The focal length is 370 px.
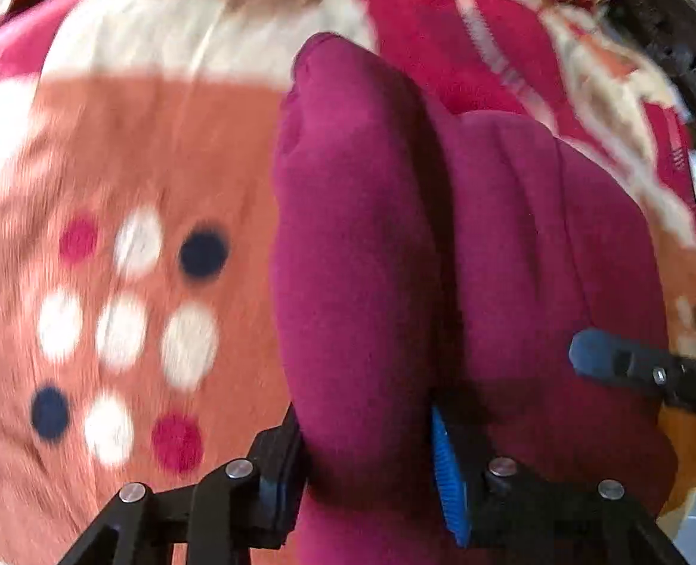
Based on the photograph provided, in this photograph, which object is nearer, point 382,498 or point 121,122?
point 382,498

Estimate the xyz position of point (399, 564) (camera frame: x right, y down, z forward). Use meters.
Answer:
(0.014, 0.086, 0.086)

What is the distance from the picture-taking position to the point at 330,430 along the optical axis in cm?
9.5

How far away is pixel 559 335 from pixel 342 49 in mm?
147

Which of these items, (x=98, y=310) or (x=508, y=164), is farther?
(x=98, y=310)

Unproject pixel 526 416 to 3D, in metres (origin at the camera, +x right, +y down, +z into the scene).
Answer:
(0.063, 0.047, 0.112)

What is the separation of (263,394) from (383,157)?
0.126 metres

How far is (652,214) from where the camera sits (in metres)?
0.276

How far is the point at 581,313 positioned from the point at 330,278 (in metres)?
0.100

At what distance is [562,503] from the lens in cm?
5.7

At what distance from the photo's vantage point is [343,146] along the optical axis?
0.116m

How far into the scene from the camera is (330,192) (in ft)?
0.368

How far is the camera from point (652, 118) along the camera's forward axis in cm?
40.4

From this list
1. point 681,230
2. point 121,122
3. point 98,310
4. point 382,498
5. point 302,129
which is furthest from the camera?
point 681,230

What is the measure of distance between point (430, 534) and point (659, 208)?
1.376 ft

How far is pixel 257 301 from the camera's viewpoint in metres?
0.189

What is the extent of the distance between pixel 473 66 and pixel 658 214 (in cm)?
25.7

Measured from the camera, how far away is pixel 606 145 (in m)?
0.292

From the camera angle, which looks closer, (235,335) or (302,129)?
(302,129)

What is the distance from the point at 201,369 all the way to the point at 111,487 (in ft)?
0.280

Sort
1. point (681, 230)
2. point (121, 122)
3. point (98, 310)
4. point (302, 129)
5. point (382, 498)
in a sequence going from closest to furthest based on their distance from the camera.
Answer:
point (382, 498), point (302, 129), point (98, 310), point (121, 122), point (681, 230)

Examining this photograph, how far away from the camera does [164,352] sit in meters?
0.169

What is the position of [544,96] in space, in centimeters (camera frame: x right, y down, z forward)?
(17.5, -17.3, 26.9)
